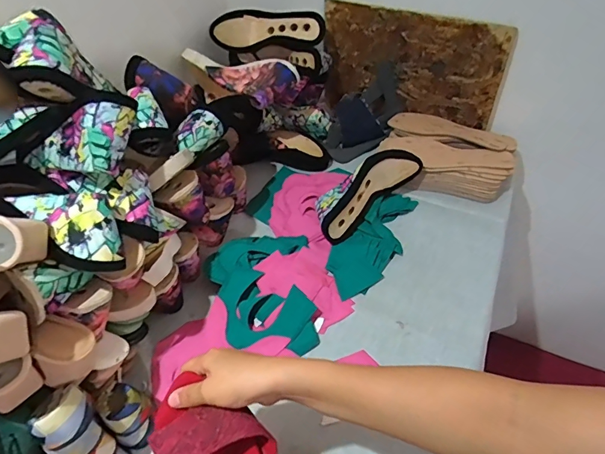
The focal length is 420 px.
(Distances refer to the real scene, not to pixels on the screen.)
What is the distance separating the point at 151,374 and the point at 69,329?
16.2 centimetres

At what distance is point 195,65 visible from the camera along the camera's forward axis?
0.82 meters

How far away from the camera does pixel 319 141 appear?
916mm

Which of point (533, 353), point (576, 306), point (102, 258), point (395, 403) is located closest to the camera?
point (395, 403)

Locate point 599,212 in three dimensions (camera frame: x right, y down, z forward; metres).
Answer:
(0.671, -0.033, 0.897)

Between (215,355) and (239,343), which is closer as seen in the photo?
(215,355)

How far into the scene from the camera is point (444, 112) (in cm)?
89.1

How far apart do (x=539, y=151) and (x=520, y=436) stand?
2.228ft

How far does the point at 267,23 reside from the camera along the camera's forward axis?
2.899 feet

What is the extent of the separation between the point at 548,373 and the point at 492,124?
92.0cm

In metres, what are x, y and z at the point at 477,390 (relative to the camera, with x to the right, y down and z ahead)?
(0.142, 0.132, 0.330)

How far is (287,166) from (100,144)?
1.473 feet

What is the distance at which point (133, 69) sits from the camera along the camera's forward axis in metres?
0.68

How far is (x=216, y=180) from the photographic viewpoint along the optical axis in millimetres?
711

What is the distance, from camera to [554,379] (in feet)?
4.27

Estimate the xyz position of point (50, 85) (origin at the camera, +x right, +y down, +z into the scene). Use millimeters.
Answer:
(-273, -154, 485)

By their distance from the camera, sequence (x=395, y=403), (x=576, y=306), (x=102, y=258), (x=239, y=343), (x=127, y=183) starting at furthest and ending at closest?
1. (x=576, y=306)
2. (x=239, y=343)
3. (x=127, y=183)
4. (x=102, y=258)
5. (x=395, y=403)

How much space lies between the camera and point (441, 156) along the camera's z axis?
801 mm

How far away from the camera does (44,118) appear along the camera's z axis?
21.86 inches

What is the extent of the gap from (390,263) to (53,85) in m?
0.52

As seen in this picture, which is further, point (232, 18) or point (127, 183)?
point (232, 18)

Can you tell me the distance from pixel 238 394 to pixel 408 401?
14.9 cm

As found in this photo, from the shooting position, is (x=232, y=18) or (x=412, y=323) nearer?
(x=412, y=323)
